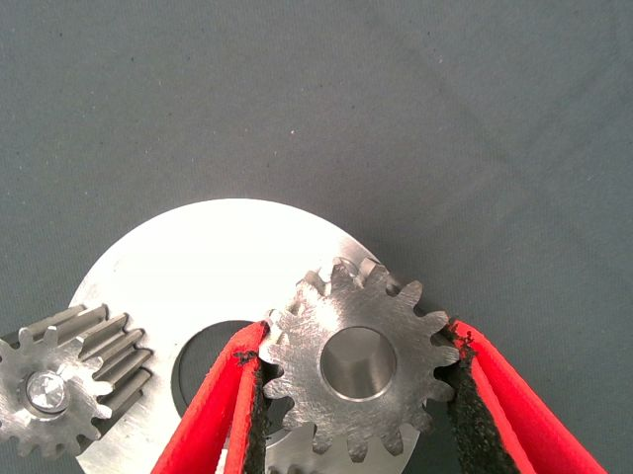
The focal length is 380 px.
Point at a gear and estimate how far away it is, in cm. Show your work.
Position in the image: (368, 355)
Endpoints: (290, 305), (430, 418)
Apparent size = √((430 - 290)² + (418 - 305)²) = 180 px
Physical size ≈ 3.7 cm
Distance = focal length × physical size / apparent size = 380 × 3.7 / 180 = 7.8 cm
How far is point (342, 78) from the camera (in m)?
0.14
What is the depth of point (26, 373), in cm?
11.6
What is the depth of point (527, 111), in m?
0.14
